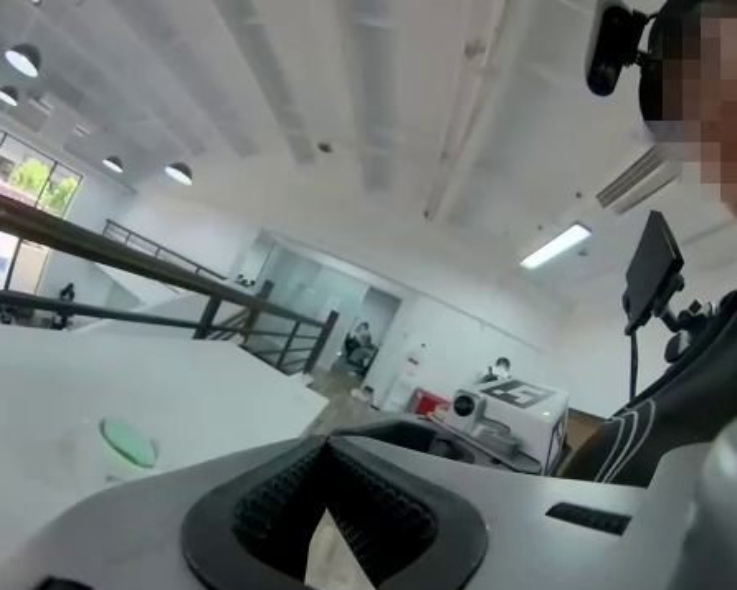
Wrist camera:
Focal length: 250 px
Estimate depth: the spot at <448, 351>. Somewhere near 420.9 cm.
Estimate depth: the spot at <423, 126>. Somewhere near 302.3 cm.
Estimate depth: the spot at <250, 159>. Somewhere near 523.9 cm.
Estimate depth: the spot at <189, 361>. Somewhere near 71.9 cm.
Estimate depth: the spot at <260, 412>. Somewhere near 67.9 cm.
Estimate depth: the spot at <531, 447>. Somewhere near 16.0 cm.
